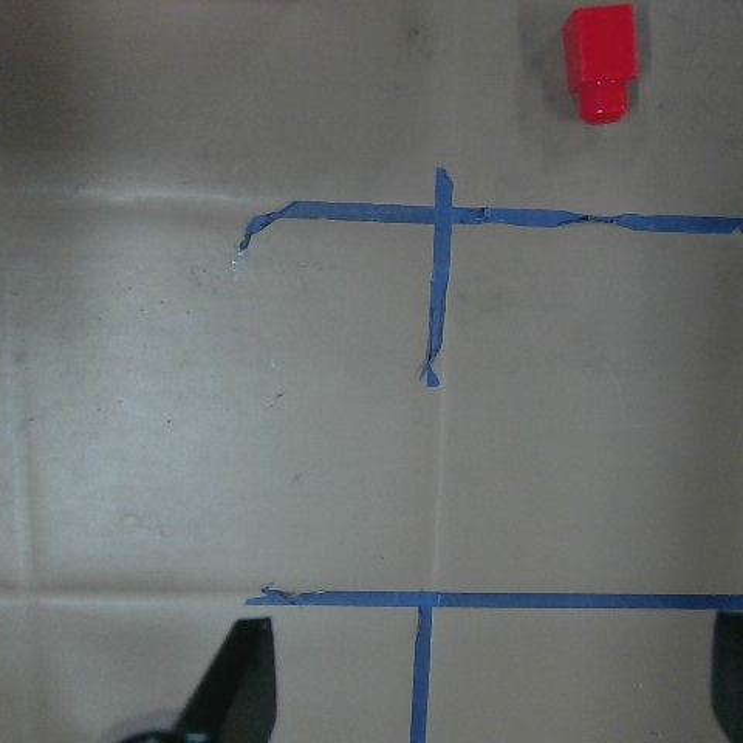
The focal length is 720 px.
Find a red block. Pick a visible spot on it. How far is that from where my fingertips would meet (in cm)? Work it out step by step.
Where the fingertips would meet: pixel (489, 630), depth ≈ 16.0 cm
Red block: pixel (599, 34), depth ≈ 37.9 cm
Forward = object depth - fingertip depth = 37.9 - 16.0 = 21.9 cm
Right of the fingertips ≈ 7.4 cm
Down from the fingertips ≈ -23.5 cm
Distance = sqrt(forward^2 + right^2 + down^2) = sqrt(21.9^2 + 7.4^2 + (-23.5)^2) = 33.0 cm
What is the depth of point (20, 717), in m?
0.46
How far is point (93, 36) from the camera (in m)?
0.40
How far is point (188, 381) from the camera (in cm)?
43.1
